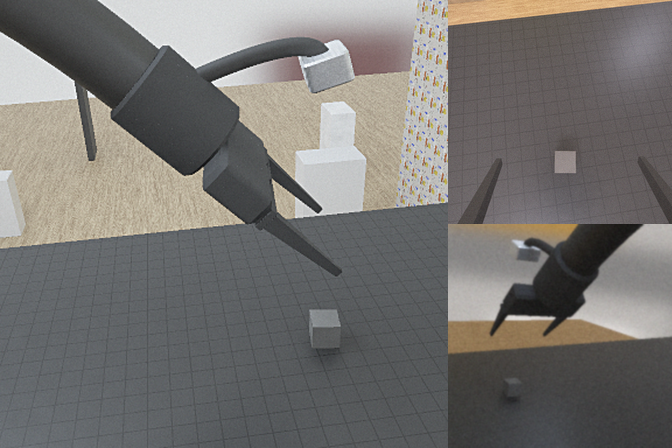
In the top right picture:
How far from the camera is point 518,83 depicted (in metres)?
0.28

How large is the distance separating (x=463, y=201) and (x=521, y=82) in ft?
0.60

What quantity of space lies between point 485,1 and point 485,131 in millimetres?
1730

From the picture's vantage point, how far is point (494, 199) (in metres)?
0.23

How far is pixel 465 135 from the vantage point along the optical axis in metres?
0.25

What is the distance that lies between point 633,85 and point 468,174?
27.6cm

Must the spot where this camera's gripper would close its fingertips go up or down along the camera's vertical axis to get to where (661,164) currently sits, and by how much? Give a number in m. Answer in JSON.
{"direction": "down", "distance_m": 0.037}

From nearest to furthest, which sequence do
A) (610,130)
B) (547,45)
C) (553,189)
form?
(553,189)
(610,130)
(547,45)

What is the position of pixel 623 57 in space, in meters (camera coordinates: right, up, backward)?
(0.106, 0.092, -0.290)

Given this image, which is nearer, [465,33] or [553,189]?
[553,189]

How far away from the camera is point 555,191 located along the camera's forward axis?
23.0 centimetres

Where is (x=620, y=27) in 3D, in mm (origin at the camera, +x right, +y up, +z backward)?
(108, 150, -308)

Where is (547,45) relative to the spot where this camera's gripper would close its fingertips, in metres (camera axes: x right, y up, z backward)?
(-0.029, 0.151, -0.166)

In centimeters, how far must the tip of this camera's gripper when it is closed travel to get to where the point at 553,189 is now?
12.1

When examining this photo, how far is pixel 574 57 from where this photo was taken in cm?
29.0

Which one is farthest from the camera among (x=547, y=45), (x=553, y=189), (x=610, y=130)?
(x=547, y=45)

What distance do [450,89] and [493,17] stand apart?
1.50 meters

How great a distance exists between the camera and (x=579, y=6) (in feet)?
5.01

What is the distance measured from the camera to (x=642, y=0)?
1550 mm

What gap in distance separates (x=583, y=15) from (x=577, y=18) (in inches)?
0.50

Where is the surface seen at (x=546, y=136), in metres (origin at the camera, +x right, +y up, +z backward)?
(-0.019, -0.036, -0.251)

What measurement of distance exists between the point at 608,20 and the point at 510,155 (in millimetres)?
284

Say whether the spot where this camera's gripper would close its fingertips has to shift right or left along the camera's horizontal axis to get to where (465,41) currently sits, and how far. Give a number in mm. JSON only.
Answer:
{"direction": "left", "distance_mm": 171}

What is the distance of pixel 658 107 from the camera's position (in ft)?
0.87

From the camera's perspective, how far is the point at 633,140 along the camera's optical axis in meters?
0.25

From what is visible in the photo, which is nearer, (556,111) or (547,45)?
(556,111)
